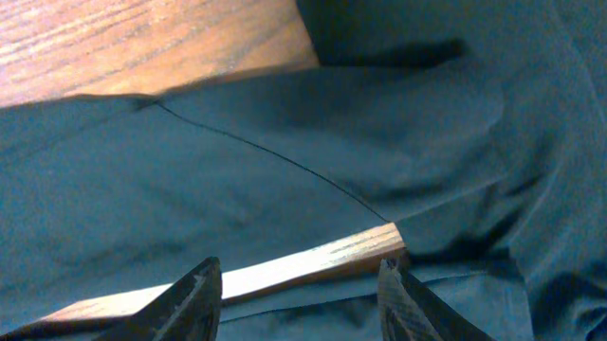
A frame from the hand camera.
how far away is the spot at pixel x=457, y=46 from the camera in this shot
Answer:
Approximately 18.9 centimetres
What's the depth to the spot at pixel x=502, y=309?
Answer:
Approximately 19.6 centimetres
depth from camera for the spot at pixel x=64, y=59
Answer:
Approximately 20.3 centimetres
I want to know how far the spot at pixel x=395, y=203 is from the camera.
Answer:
Approximately 20.3 centimetres
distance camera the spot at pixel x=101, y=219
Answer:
Approximately 21.2 centimetres
